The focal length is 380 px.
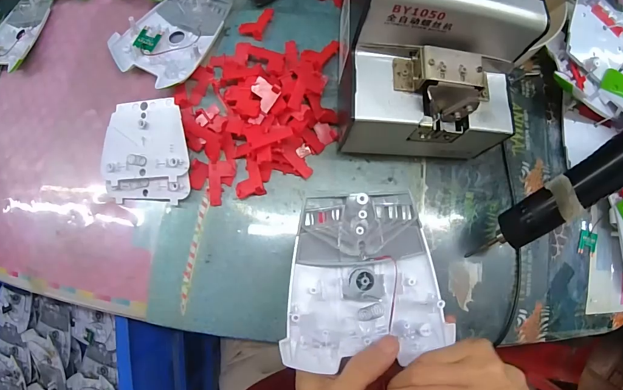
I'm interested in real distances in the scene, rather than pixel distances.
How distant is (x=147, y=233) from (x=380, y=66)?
0.228 meters

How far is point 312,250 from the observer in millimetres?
221

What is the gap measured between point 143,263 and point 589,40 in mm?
486

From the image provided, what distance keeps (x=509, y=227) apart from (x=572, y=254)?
12.3 centimetres

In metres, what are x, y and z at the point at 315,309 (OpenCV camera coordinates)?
(0.001, 0.070, 0.222)

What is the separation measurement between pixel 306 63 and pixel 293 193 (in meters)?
0.115

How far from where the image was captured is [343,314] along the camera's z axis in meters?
0.224

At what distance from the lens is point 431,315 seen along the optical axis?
8.46 inches

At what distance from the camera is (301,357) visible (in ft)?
0.685

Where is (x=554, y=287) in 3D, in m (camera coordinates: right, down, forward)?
(0.238, 0.094, 0.306)

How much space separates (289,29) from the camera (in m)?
0.333

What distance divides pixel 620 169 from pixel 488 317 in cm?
17.5

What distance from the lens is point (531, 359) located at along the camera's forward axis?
83.7 cm

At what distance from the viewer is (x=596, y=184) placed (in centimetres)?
21.7

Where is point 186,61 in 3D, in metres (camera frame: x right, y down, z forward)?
(-0.117, -0.120, 0.315)

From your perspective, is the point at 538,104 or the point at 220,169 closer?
the point at 220,169

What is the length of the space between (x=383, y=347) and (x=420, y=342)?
28 mm

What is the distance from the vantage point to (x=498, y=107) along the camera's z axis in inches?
9.75

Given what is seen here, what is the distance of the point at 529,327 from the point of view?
29.8cm
